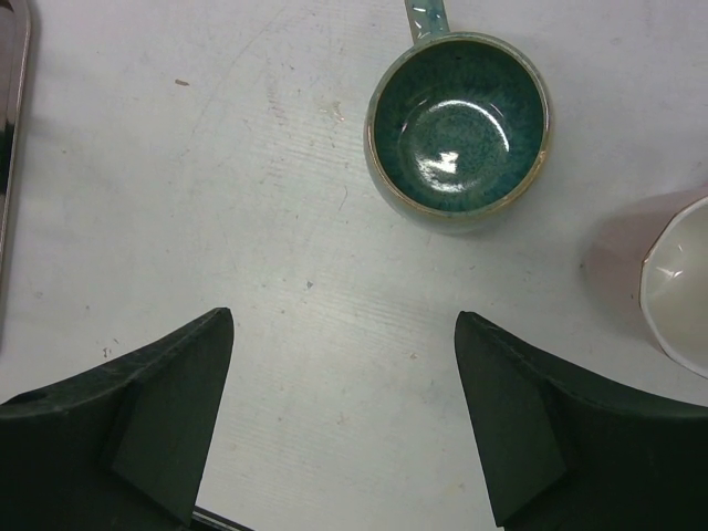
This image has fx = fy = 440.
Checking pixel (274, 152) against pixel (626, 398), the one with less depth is pixel (626, 398).
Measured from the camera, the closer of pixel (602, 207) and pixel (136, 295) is pixel (602, 207).
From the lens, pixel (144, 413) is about 0.083 m away.
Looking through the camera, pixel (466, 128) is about 0.285 m away.
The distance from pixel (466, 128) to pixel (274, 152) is 0.138 m.
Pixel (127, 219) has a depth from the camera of 0.358 m.
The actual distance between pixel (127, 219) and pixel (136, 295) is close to 0.064 m.
